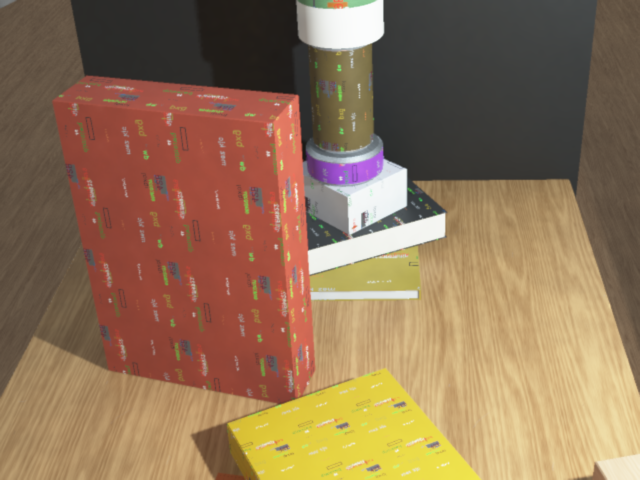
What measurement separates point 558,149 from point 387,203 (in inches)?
10.74

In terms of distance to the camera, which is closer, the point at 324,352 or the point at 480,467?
the point at 480,467

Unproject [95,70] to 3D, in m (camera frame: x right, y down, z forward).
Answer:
(-0.279, -0.211, 1.185)

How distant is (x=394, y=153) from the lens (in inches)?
47.93

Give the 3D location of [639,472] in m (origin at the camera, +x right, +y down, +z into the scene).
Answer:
(0.237, 0.173, 0.707)

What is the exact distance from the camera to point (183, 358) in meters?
0.891

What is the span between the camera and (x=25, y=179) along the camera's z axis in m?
2.641

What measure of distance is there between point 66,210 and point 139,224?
173.4cm

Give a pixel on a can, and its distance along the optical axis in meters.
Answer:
[341,98], 0.985 meters

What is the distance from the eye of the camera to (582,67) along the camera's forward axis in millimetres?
1140

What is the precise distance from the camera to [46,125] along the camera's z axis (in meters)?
2.944

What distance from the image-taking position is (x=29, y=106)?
307.7 centimetres

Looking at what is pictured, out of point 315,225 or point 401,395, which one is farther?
point 315,225

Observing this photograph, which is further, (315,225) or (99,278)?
(315,225)

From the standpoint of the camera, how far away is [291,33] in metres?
1.142

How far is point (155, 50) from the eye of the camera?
1.166 m

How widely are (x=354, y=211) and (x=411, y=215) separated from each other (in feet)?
0.252

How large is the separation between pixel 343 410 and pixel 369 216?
29.0 centimetres
